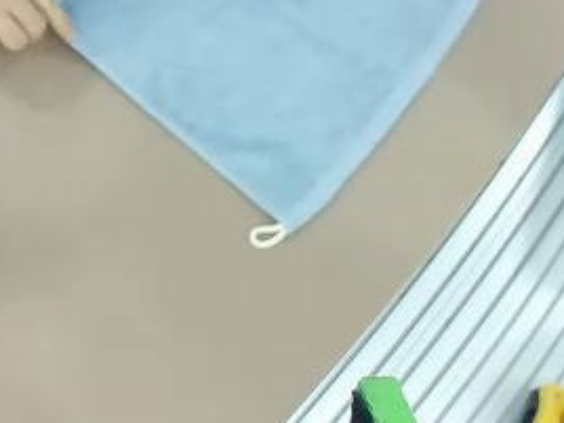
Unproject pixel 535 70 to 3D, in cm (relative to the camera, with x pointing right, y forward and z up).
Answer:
(27.4, 78.0, 14.6)

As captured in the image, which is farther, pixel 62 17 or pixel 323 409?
pixel 323 409

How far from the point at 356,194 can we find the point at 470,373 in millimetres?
269

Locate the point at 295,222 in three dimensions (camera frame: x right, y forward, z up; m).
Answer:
(0.013, 0.704, -0.010)

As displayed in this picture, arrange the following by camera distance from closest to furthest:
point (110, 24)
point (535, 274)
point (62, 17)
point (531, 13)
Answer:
1. point (62, 17)
2. point (110, 24)
3. point (531, 13)
4. point (535, 274)

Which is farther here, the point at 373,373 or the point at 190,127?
the point at 373,373

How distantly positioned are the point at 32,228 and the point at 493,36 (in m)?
0.51

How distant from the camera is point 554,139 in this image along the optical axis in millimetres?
918

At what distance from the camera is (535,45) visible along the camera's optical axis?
0.79m

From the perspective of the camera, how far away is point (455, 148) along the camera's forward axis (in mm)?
744

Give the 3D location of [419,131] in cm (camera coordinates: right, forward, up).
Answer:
(13.7, 74.4, 7.7)

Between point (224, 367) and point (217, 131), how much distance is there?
220 mm

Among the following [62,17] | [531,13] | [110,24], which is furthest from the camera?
[531,13]

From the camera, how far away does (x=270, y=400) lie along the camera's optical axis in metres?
0.66

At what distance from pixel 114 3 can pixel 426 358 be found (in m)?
0.51

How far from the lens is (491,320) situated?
33.56 inches

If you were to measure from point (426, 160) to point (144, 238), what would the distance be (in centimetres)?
28.0

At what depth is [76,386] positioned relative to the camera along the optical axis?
64.4 centimetres

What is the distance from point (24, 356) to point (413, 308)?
1.396 ft

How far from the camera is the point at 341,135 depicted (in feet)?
2.40

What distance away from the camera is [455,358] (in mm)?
837

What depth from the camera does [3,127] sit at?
693 mm

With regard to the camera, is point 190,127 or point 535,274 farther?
point 535,274
